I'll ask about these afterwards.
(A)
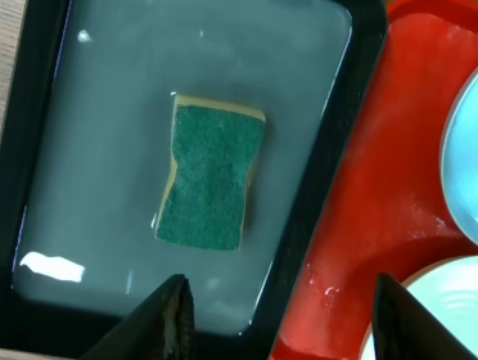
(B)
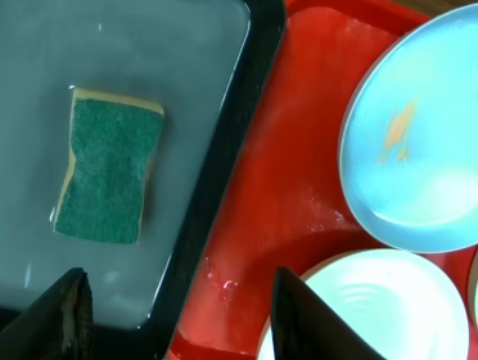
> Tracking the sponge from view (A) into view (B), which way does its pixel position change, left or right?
left
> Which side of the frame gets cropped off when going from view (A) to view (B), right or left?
left
